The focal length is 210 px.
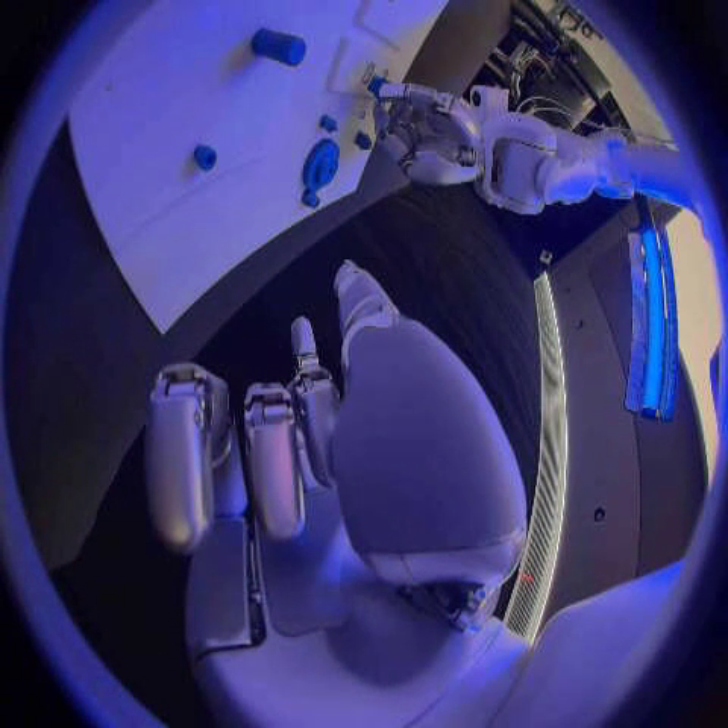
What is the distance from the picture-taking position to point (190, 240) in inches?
5.16

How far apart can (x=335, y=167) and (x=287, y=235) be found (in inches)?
4.65

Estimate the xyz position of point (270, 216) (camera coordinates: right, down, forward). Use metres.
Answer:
(-0.107, -0.146, 0.216)

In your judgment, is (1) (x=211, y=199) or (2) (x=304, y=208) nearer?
(1) (x=211, y=199)

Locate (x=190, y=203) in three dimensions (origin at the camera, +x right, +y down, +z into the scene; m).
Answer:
(-0.129, -0.099, 0.108)

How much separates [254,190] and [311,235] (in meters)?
0.218

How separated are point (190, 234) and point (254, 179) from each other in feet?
0.242

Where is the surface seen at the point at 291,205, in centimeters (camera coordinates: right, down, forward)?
(-8.8, -17.2, 23.8)

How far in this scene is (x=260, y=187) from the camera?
16.7 cm

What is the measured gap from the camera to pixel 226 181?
126 millimetres

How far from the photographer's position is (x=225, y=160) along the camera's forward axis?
0.110 meters

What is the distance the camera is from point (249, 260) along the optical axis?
0.826 ft

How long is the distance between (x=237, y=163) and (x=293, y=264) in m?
0.253

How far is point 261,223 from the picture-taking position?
0.693 feet

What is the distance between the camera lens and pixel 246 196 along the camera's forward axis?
16.0cm

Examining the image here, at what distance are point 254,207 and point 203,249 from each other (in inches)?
2.57

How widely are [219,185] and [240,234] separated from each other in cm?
7.0

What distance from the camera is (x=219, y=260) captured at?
0.605ft

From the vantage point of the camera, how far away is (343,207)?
1.282 ft
